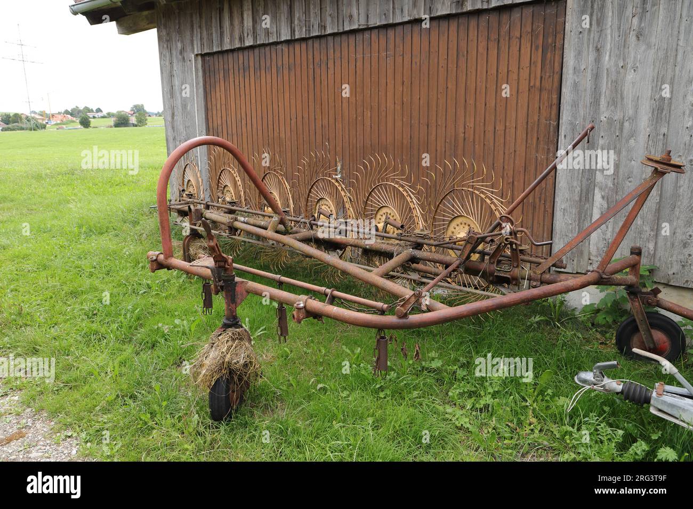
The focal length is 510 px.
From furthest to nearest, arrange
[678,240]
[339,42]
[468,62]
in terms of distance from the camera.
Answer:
[339,42], [468,62], [678,240]

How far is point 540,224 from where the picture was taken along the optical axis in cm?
492

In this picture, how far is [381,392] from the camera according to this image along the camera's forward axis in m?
3.76

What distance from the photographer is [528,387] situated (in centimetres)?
365

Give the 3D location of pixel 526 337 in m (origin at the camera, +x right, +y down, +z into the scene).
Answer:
(1.53, 0.70, 4.33)

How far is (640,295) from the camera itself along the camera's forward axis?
3602 millimetres

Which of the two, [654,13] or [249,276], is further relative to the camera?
[249,276]

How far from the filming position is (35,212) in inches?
404

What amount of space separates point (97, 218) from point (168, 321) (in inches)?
197

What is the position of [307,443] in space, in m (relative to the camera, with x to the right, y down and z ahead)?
(-0.25, 1.22, 3.29)

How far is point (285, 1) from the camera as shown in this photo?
22.3ft

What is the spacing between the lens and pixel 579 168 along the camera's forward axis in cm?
461

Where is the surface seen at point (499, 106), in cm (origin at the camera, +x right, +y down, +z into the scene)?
(150, -146, 501)

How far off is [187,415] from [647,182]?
3.46m

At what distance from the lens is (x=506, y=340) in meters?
4.29

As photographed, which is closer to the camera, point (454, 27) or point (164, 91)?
point (454, 27)

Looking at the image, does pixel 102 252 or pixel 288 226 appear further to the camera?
pixel 102 252

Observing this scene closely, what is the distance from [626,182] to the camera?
4395 mm

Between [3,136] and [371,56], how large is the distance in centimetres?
4298

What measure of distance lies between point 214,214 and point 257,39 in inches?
125

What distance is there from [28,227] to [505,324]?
317 inches

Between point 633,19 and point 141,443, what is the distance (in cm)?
495

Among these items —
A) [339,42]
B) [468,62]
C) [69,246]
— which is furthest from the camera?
[69,246]
